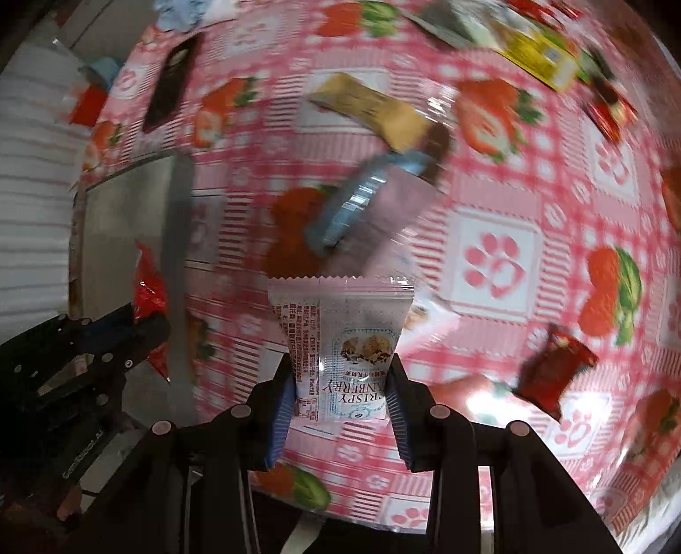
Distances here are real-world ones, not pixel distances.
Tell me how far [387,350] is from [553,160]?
24.6cm

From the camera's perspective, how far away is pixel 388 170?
21.8 centimetres

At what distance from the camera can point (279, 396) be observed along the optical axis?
0.283ft

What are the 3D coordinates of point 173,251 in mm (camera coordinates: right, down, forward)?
(-182, -30, 256)

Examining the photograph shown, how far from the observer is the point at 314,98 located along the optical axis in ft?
0.758

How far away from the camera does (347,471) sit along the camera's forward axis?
234mm

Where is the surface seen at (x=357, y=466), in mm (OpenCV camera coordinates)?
(18, 195, 231)

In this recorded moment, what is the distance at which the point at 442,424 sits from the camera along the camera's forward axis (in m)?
0.067

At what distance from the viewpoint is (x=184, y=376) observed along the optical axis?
0.271 meters

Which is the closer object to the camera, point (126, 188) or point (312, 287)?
point (312, 287)

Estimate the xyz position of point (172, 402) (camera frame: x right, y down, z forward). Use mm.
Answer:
(-208, 151, 260)

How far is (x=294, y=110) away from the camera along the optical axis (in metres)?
0.236

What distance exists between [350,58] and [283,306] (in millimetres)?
279

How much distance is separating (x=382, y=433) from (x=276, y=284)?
0.684 feet

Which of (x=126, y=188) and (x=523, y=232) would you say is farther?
(x=126, y=188)

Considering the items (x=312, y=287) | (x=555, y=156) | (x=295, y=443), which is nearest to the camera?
(x=312, y=287)

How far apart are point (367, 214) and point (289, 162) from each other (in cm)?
9.2

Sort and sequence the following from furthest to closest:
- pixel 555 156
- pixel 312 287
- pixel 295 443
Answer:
pixel 295 443 → pixel 555 156 → pixel 312 287

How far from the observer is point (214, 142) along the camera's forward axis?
0.259 m

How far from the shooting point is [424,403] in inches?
3.26

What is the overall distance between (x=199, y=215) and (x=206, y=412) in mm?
231

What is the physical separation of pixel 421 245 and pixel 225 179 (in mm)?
206

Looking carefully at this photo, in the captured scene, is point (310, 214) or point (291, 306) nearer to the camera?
point (291, 306)
